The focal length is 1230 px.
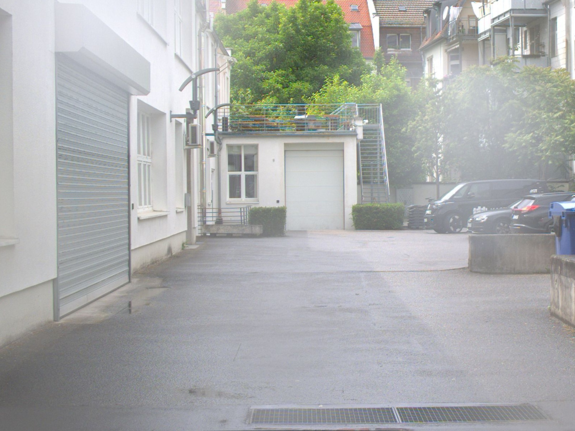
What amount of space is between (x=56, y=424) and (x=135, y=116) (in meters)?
12.2

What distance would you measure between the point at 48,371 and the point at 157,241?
12.2m

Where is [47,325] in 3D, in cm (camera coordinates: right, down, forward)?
(-267, 122, 1372)

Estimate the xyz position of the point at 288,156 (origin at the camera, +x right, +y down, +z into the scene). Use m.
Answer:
(0.03, -2.38, 50.36)

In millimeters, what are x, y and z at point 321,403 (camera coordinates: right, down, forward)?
(267, 1461, 9655)

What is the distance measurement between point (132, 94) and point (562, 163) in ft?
148

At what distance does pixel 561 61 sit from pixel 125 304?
5015 cm

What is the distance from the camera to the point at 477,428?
8669mm

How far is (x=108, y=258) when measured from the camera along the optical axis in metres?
17.8

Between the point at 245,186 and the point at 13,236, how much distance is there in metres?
38.4

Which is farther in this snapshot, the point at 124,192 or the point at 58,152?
the point at 124,192

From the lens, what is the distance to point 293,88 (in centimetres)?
7700

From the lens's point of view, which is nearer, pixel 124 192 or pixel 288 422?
pixel 288 422

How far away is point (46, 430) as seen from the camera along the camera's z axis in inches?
339

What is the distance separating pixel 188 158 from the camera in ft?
99.3

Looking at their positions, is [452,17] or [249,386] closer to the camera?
[249,386]

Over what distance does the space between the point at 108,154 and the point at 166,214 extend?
7.47m

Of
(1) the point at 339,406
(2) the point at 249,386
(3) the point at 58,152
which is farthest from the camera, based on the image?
(3) the point at 58,152

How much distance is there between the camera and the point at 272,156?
50.4 meters

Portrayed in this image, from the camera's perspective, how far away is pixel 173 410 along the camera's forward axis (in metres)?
9.39

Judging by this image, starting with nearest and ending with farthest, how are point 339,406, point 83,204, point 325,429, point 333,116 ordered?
point 325,429
point 339,406
point 83,204
point 333,116

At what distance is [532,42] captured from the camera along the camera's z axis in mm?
69251

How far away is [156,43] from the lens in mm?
23274
